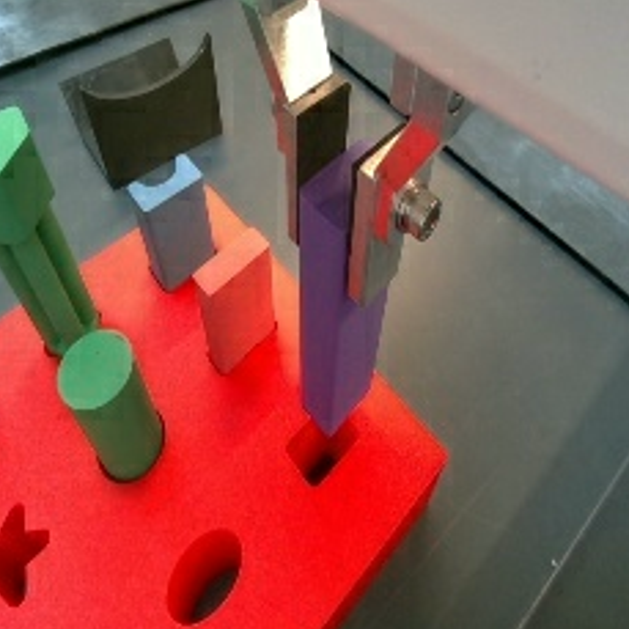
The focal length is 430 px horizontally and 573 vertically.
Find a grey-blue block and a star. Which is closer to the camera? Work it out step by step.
Grey-blue block: pixel (174, 218), depth: about 25.2 cm
Star: pixel (1, 561), depth: about 20.0 cm
Compare the depths: 20.0 < 25.2
Answer: star
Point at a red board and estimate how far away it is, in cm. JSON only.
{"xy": [113, 586], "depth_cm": 19.4}
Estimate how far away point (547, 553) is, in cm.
25.1
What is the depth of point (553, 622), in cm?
21.8
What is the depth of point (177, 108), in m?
0.404
